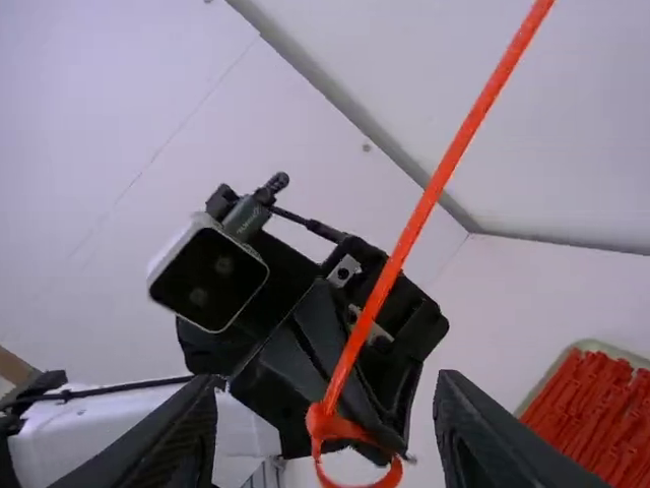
### What is the distance between the camera and the surface at (300, 109) (centimeters)? Number only.
79.8

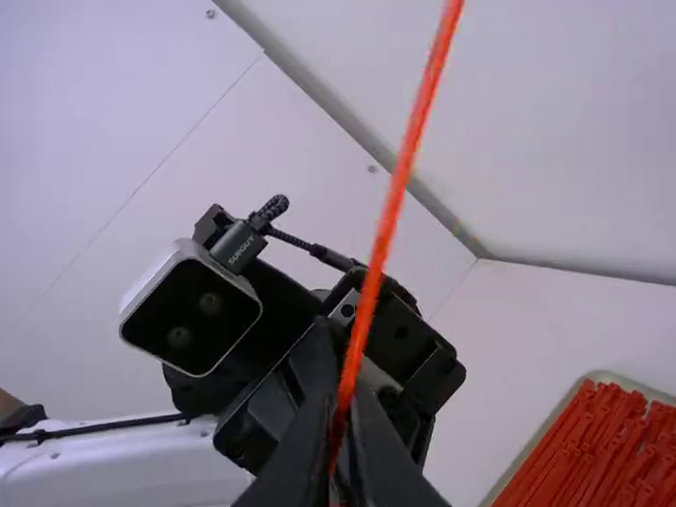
### What is the distance between the camera and the surface at (637, 463) (centimeters)? Number only.
37.4

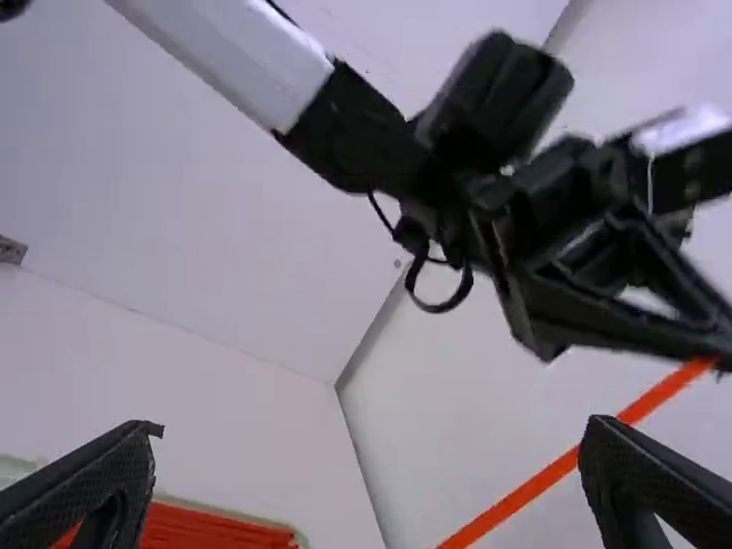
### What is the distance between the camera and the surface at (157, 447) (centimeters)? Number only.
55.4

